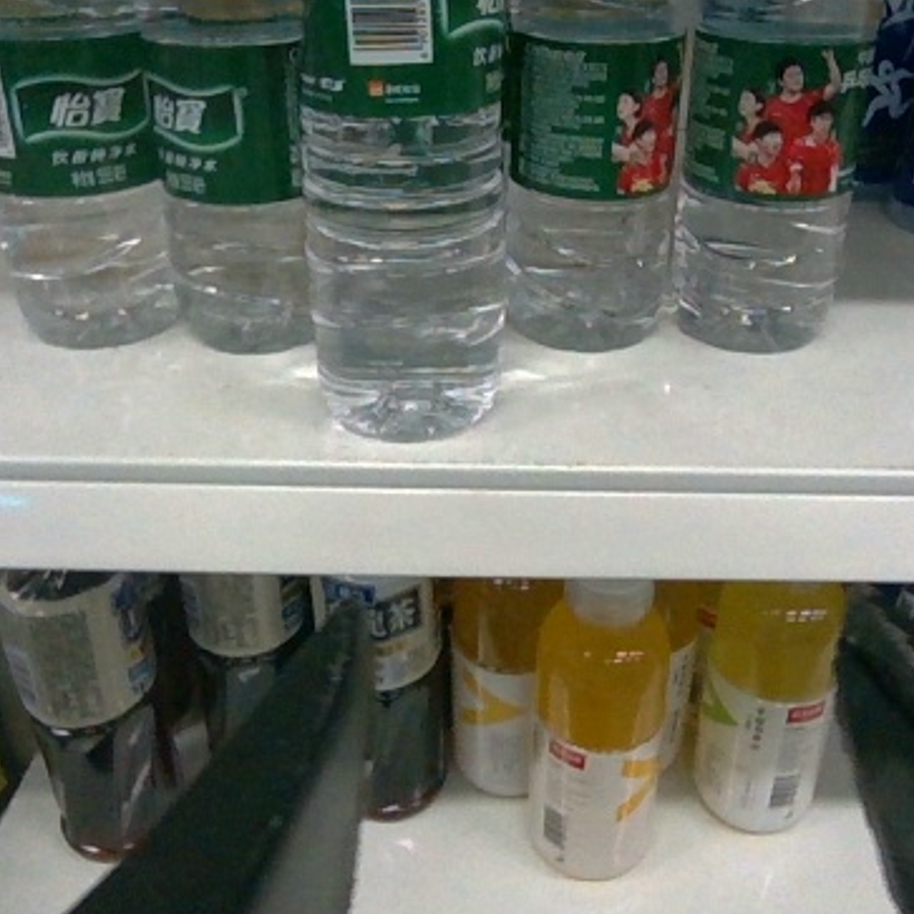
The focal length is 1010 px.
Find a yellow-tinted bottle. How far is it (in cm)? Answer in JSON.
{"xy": [603, 638], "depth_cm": 45.6}
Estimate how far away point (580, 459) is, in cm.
32.6
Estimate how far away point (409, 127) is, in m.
0.277
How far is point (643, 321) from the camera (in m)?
0.395
